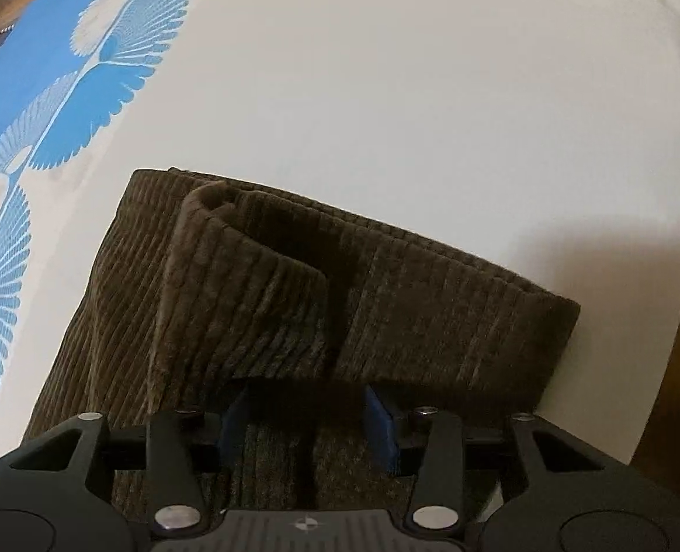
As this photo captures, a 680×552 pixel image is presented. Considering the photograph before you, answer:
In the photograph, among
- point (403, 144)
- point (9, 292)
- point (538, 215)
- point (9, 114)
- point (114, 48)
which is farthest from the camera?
point (9, 114)

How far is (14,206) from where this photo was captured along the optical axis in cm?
37.1

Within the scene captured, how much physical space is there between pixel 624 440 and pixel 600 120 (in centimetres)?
15.0

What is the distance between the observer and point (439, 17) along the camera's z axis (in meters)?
0.233

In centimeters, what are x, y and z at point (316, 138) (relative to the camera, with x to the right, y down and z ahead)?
(-1.2, -7.7, 23.6)

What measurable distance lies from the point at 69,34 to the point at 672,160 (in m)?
0.704

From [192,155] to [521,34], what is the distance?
223 mm

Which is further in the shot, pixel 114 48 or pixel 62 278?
pixel 114 48

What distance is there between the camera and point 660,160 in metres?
0.166

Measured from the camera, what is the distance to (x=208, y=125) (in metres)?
0.277

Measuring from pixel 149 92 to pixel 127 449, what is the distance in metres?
0.332

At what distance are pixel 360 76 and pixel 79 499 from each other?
9.73 inches

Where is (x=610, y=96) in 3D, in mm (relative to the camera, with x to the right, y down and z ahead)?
(143, -94, 183)

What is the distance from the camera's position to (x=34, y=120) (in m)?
0.423

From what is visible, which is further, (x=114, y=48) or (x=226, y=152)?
(x=114, y=48)

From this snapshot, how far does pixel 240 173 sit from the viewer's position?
0.821ft

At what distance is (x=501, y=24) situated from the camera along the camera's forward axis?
8.50 inches

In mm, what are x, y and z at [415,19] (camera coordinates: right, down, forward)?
(50, -161, 239)

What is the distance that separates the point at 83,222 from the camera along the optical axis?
0.305m

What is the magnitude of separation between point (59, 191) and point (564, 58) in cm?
40.8

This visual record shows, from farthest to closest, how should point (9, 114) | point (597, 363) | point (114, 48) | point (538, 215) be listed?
point (9, 114)
point (114, 48)
point (538, 215)
point (597, 363)

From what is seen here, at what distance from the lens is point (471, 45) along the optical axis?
0.719ft
